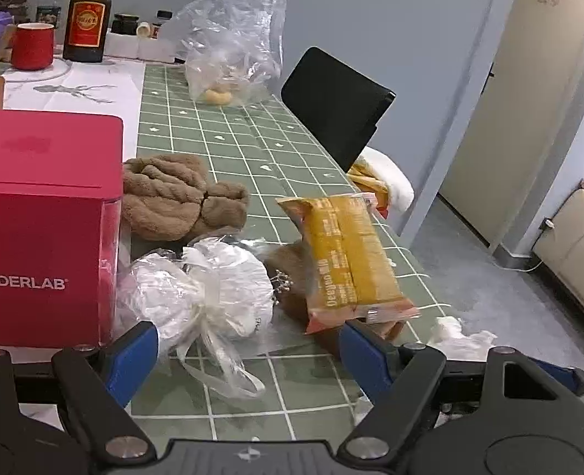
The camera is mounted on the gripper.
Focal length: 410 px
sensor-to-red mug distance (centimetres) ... 61.9
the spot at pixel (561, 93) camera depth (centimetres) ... 195.7
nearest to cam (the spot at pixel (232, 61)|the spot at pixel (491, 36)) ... spot at pixel (232, 61)
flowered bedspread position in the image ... flowered bedspread not visible
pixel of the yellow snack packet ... (343, 258)
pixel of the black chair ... (335, 105)
